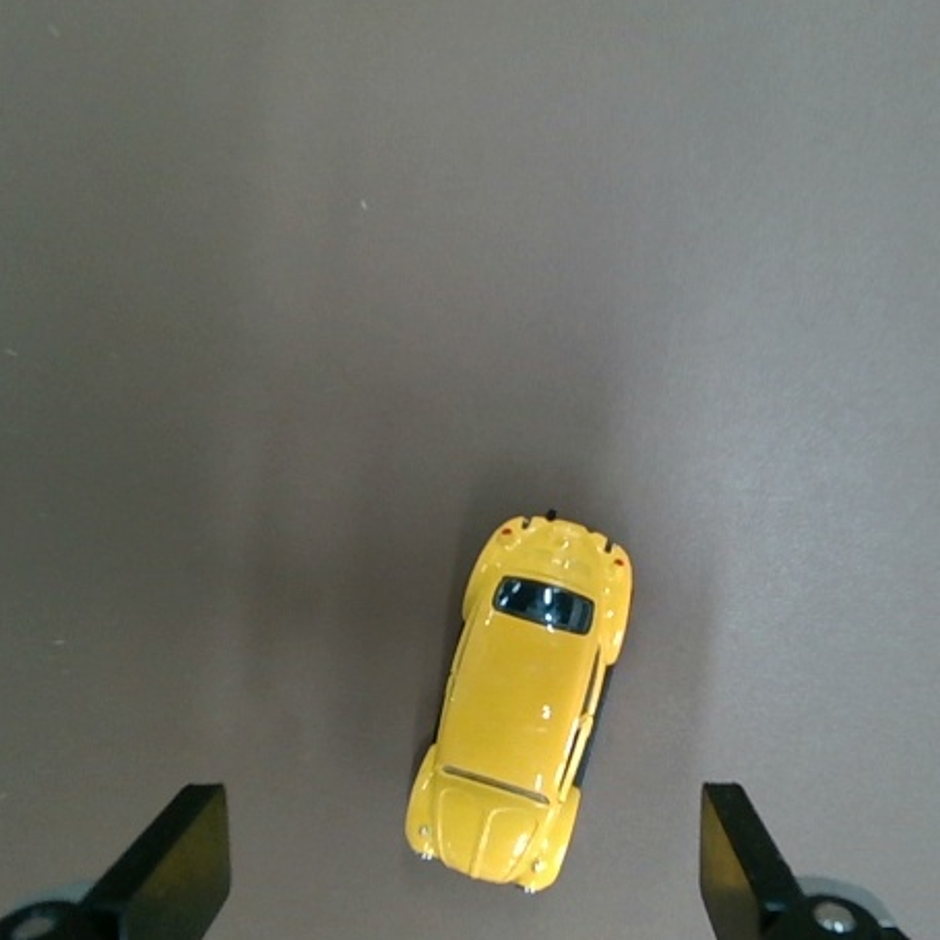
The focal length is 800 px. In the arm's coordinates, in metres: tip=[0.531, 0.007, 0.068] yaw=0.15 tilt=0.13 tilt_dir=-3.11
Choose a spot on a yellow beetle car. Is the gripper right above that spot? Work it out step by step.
Yellow beetle car: at (494, 798)
Where the gripper would land: (499, 722)
Error right in the picture ≈ -0.003 m
Error up in the picture ≈ -0.024 m
Picture right, in the arm's axes = (cos(yaw), sin(yaw)) = (cos(0.15), sin(0.15)) = (0.989, 0.149)
Picture up, in the arm's axes = (-sin(yaw), cos(yaw)) = (-0.149, 0.989)
Move = error right × picture right + error up × picture up = -0.003 × (0.989, 0.149) + (-0.024) × (-0.149, 0.989) = (0.001, -0.024) m
New position = tip + move = (0.531, 0.007) + (0.001, -0.024) = (0.532, -0.017) m
Length of the move = √(0.001² + (-0.024)²) = 0.024 m
Lined up (within 0.02 m)? 0.024 ≥ 0.02, so no
